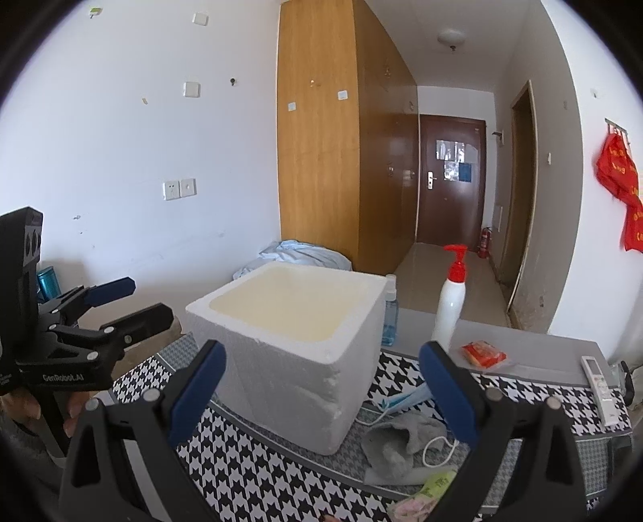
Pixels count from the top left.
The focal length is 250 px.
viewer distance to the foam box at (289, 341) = 7 inches.
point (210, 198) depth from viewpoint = 46 inches.
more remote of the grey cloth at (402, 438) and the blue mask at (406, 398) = The blue mask.
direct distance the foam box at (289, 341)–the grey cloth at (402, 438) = 7 inches.
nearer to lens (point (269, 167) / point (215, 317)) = Point (215, 317).
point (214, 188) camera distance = 46 inches.
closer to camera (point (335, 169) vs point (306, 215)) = Point (335, 169).
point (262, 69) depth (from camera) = 45 inches.
